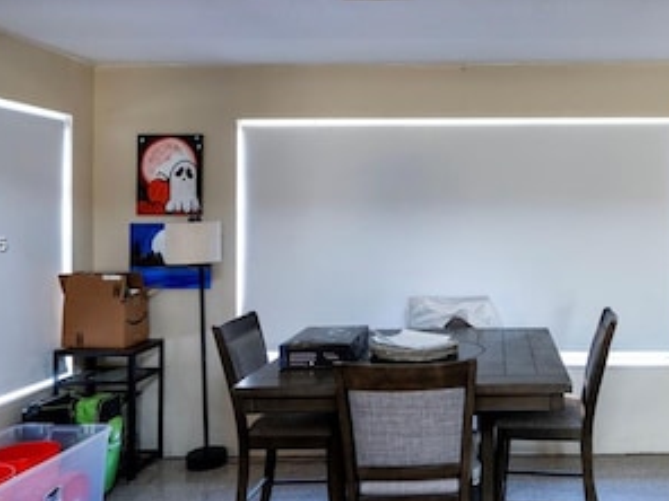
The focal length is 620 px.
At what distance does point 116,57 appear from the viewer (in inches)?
157

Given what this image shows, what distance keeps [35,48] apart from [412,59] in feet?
6.79

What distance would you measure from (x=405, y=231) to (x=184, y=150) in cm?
147

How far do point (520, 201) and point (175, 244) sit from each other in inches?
82.1

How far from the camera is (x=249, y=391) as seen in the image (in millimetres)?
2481

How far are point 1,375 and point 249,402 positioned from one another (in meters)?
1.67

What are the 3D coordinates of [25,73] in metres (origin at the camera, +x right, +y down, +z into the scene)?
(-1.59, -0.95, 3.64)

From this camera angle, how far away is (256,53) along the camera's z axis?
3.69m

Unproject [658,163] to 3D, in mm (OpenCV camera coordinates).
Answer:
(2028, -544, 3586)

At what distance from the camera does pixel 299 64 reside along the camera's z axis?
392cm

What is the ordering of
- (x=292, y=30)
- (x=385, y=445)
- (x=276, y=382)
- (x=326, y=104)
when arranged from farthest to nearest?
(x=326, y=104) → (x=292, y=30) → (x=276, y=382) → (x=385, y=445)

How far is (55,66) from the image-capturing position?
3858 mm

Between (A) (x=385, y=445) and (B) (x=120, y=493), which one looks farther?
(B) (x=120, y=493)

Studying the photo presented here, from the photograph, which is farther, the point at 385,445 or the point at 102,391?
the point at 102,391

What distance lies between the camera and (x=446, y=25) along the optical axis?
301 centimetres

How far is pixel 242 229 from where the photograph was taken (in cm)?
408

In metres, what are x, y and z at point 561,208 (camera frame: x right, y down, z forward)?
(1.44, -0.26, 3.72)

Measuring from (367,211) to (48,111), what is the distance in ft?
6.14

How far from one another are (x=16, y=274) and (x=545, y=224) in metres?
2.98

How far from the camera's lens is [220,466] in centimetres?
394

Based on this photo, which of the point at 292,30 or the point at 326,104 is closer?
the point at 292,30

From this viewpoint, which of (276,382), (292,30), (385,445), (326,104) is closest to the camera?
(385,445)

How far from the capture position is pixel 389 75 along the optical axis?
3.84 m
